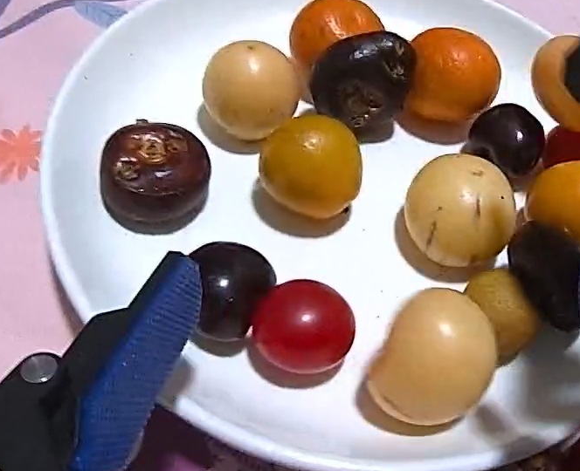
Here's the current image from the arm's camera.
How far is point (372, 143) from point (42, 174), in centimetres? 13.7 centimetres
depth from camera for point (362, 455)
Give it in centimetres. 13.2 centimetres
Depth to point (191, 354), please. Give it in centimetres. 16.1 centimetres
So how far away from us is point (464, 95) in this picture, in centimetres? 21.5 centimetres
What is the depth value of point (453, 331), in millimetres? 137 millimetres
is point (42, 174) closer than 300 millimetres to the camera yes
